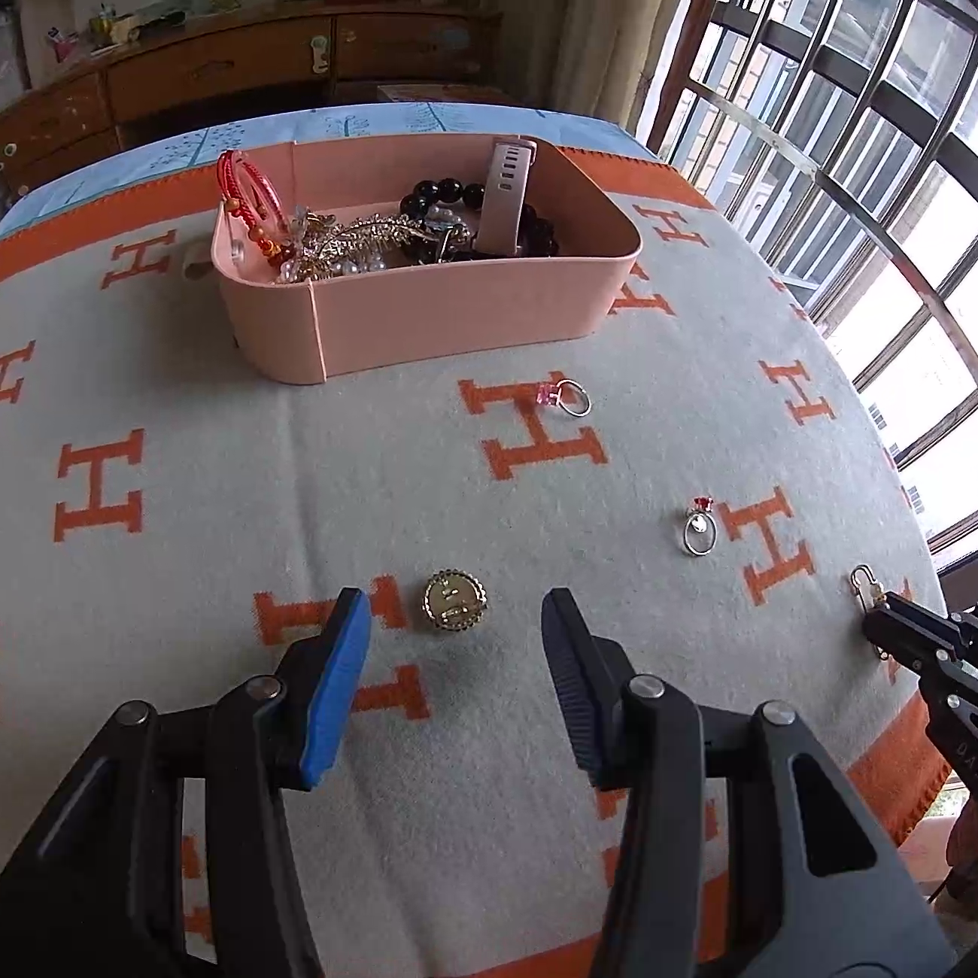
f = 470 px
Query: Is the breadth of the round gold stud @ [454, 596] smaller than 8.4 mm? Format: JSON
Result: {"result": false}
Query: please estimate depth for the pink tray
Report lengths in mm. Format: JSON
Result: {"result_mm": 145}
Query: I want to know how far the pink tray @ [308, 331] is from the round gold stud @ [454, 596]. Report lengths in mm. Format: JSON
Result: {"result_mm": 98}
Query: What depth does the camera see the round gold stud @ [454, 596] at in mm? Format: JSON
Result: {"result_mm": 137}
